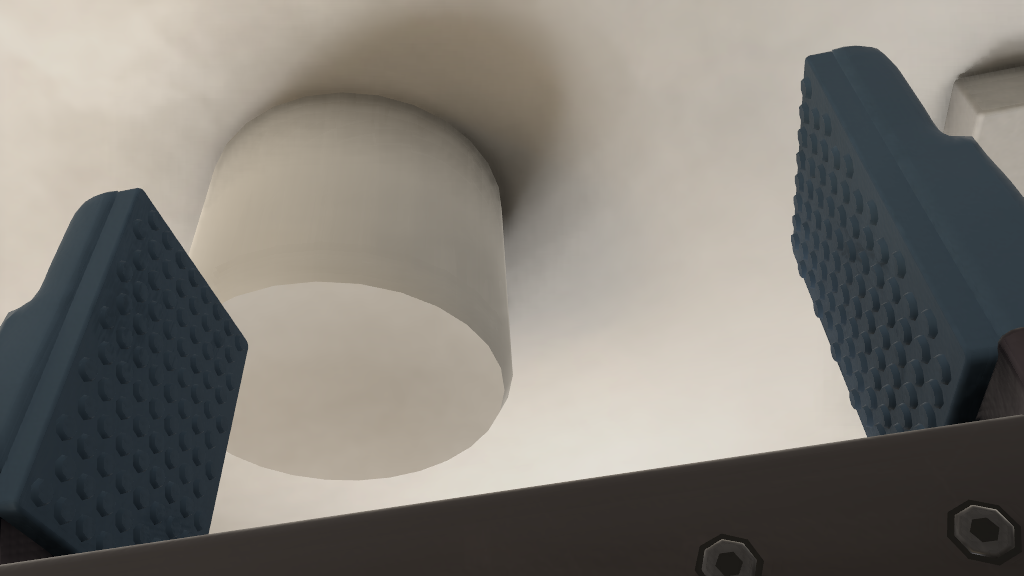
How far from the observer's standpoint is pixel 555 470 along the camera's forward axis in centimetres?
46.9

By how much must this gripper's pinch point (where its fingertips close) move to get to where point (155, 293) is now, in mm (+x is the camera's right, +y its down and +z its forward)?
(-48, 12, -10)

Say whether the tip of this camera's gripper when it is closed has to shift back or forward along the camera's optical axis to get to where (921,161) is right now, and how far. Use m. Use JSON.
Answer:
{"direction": "back", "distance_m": 0.038}

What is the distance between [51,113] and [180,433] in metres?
0.21

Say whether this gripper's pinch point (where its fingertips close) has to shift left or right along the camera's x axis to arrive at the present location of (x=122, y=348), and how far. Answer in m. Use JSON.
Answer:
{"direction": "left", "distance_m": 0.048}

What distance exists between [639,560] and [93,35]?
0.27 meters

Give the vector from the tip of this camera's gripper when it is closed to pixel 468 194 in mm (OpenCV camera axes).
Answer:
(-11, -20, 148)

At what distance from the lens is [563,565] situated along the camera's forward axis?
0.06m

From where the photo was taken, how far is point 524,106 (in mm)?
292

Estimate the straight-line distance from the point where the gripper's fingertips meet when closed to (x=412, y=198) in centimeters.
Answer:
12.9

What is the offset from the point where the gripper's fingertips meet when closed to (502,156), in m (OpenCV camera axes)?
(0.000, -0.038, 0.176)

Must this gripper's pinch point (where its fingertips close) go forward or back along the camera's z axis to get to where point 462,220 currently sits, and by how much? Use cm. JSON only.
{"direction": "forward", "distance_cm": 13.6}

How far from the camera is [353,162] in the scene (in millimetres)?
259

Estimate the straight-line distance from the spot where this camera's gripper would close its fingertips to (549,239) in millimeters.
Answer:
209

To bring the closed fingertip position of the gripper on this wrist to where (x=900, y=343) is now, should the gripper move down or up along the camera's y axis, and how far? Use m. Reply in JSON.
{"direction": "down", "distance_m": 0.017}

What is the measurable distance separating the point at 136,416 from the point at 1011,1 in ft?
0.95

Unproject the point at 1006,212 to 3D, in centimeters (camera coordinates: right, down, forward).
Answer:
(5.1, -0.8, 8.6)

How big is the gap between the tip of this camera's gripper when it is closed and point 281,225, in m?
0.12

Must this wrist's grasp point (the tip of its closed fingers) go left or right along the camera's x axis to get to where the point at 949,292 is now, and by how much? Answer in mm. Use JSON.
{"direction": "right", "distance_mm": 47}

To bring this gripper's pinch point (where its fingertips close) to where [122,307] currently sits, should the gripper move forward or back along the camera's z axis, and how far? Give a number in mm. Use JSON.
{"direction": "back", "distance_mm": 20}
